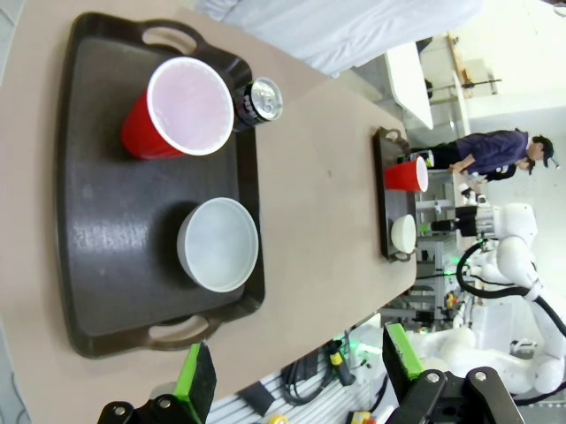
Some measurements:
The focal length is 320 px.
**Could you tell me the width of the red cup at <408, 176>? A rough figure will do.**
~0.08 m.

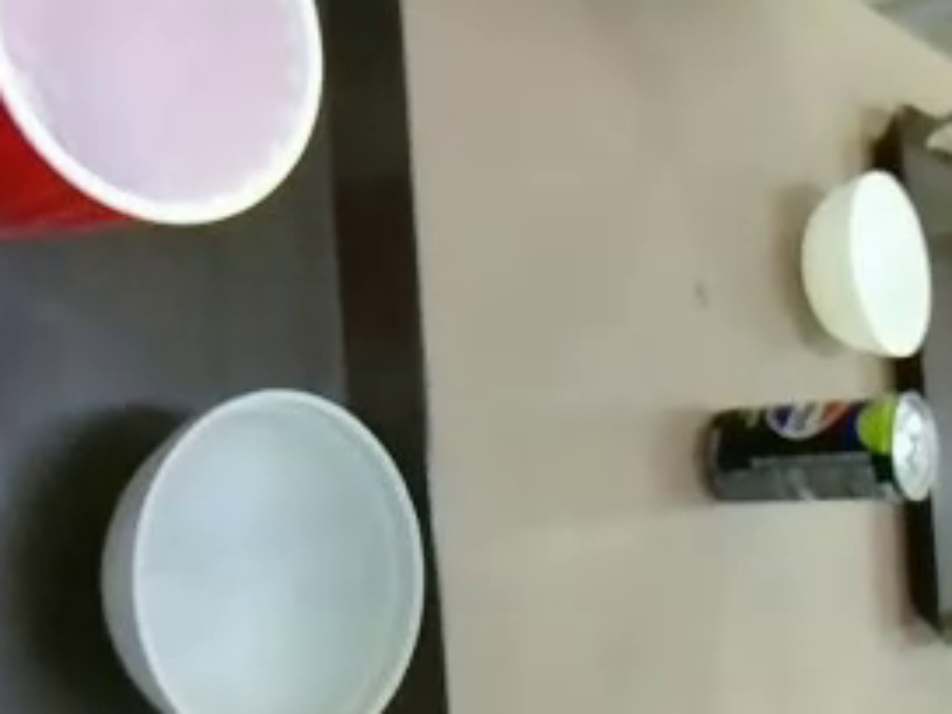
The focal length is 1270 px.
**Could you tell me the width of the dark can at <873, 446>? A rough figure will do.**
~0.05 m.

